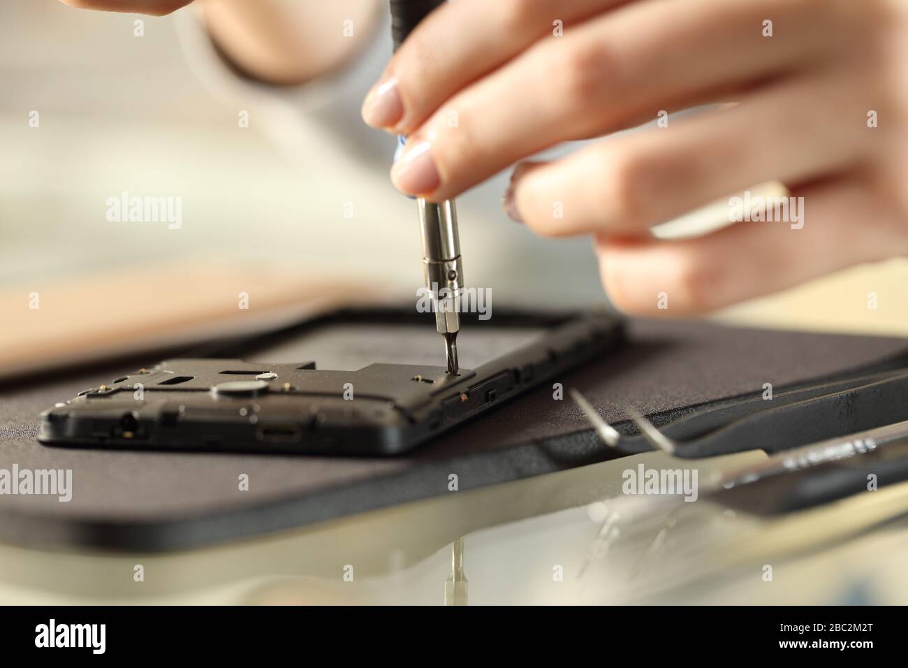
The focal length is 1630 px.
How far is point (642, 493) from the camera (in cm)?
31.3
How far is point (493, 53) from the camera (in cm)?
30.4
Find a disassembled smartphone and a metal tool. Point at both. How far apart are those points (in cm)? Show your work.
Disassembled smartphone: pixel (338, 395), depth: about 30.9 cm
Metal tool: pixel (442, 270), depth: about 32.7 cm
Offset in the image plane: about 3.1 cm
Depth offset = 32.7 - 30.9 = 1.8 cm
Total distance = sqrt(offset in the image plane^2 + depth offset^2) = sqrt(3.1^2 + 1.8^2) = 3.6 cm
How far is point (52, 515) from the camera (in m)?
0.279
